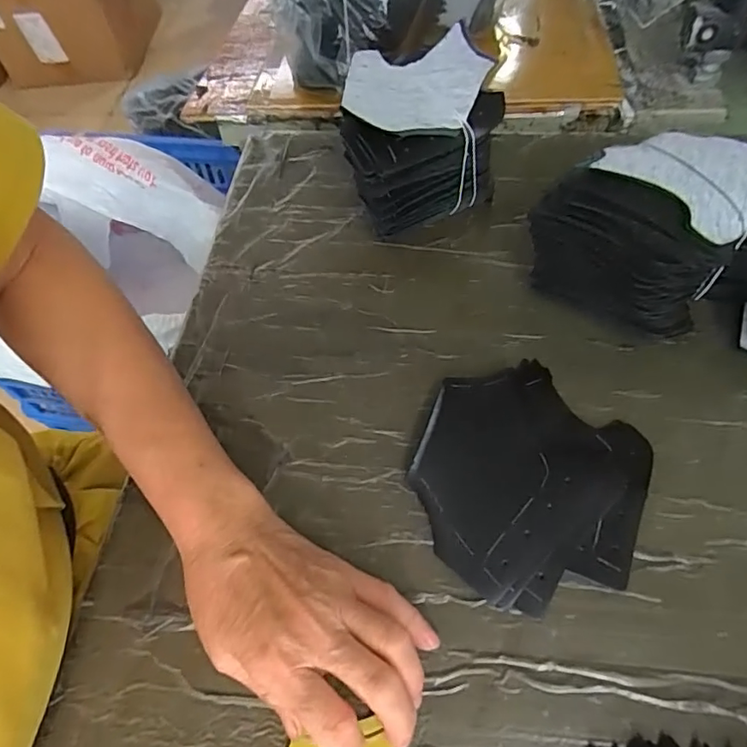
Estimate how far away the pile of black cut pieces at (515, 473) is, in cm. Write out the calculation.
Endpoints: (535, 360), (535, 617)
Physical size ≈ 16.1 cm
Apparent size = 617 - 360 = 257 px
Focal length ≈ 520 px
Distance = focal length · physical size / apparent size = 520 · 16.1 / 257 = 32.6 cm
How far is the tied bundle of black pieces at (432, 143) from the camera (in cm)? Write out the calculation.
Endpoints: (361, 50), (414, 227)
Physical size ≈ 14.9 cm
Apparent size = √((414 - 361)² + (227 - 50)²) = 185 px
Distance = focal length · physical size / apparent size = 520 · 14.9 / 185 = 41.9 cm
